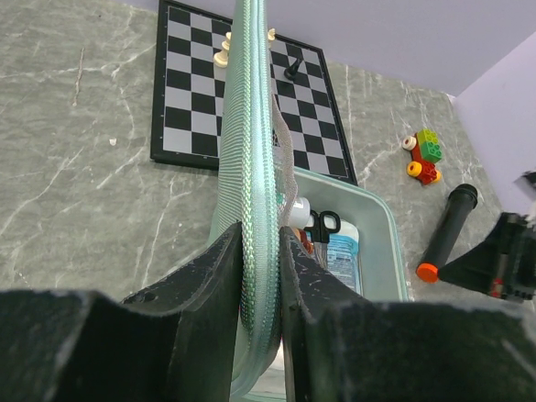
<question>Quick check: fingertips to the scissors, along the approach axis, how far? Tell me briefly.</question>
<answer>For the fingertips to be even with the scissors, the arm must advance 20.3 cm.</answer>
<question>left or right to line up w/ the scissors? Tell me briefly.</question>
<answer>Relative to the end effector, the scissors falls on the right.</answer>
